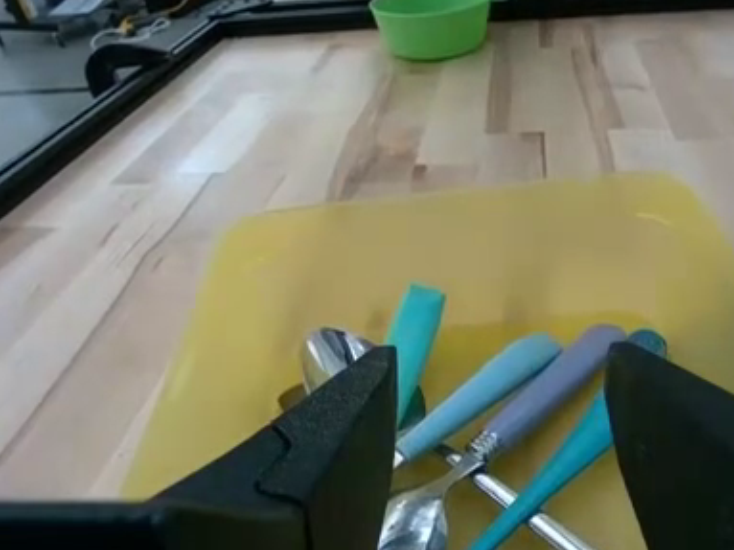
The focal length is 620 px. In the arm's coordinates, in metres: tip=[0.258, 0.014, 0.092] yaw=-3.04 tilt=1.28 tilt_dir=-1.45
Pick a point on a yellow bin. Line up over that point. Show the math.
Yellow bin: at (460, 246)
Spot straight below the gripper: below the image
Error right in the image ≈ -0.009 m
Error up in the image ≈ 0.135 m
Image right, in the arm's axes = (cos(yaw), sin(yaw)) = (cos(-3.04), sin(-3.04)) = (-0.995, -0.101)
Image up, in the arm's axes = (-sin(yaw), cos(yaw)) = (0.101, -0.995)
Move = error right × image right + error up × image up = -0.009 × (-0.995, -0.101) + 0.135 × (0.101, -0.995) = (0.023, -0.133) m
Goal = tip + move = (0.258, 0.014) + (0.023, -0.133) = (0.281, -0.119) m
Distance to move = √(0.023² + (-0.133)²) = 0.135 m
Lined up before moving (within 0.02 m)? 0.135 ≥ 0.02, so no
